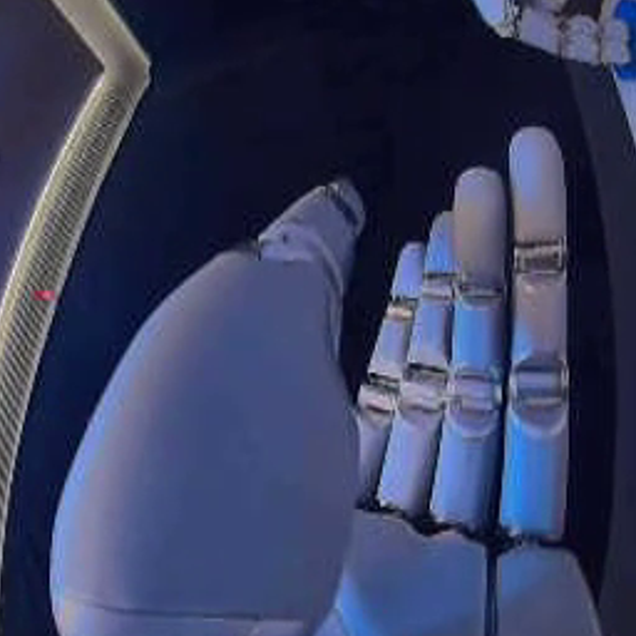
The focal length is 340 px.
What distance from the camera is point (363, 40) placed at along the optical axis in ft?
3.12

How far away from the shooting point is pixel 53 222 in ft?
3.75

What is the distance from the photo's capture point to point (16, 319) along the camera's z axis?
1.02 meters

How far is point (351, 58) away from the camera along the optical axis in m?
0.94

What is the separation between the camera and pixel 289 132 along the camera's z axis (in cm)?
94.5

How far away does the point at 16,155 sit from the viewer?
0.97 meters

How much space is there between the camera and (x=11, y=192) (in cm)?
98.1
